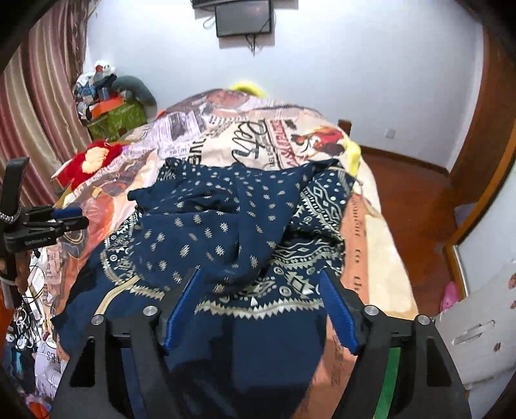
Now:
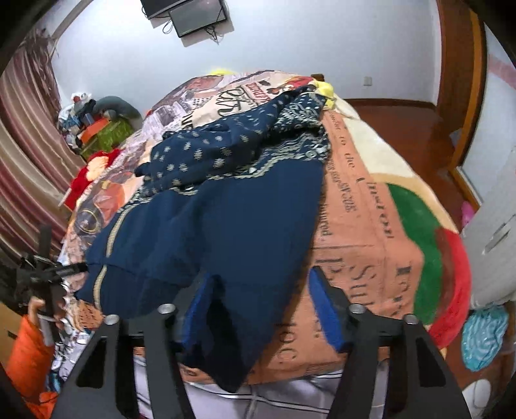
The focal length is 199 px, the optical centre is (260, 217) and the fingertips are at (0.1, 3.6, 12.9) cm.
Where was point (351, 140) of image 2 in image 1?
[366, 256]
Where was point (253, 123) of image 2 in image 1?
[267, 212]
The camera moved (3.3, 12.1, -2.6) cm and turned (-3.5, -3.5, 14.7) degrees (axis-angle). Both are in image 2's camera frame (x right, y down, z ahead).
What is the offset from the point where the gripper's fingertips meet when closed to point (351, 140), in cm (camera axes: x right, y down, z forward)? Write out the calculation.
Same point in image 1: (366, 256)
Lens distortion: too large to triangulate
Estimated depth: about 27.5 cm
Right of the camera: about 14.5 cm
Down from the camera: about -12.3 cm
From the fingertips = (right, down, depth) - fingertips = (14.5, -12.3, 27.5) - (0.1, 3.6, 12.9) = (14.4, -15.9, 14.6) cm
Between the fingers? no
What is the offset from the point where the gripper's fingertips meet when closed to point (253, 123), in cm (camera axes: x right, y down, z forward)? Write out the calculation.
Same point in image 1: (267, 212)
Lens distortion: too large to triangulate
Estimated depth: about 29.1 cm
Right of the camera: about -1.1 cm
Down from the camera: about -15.0 cm
From the fingertips = (right, down, depth) - fingertips = (-1.1, -15.0, 29.1) - (0.1, 3.6, 12.9) = (-1.2, -18.6, 16.2) cm
Between the fingers? no
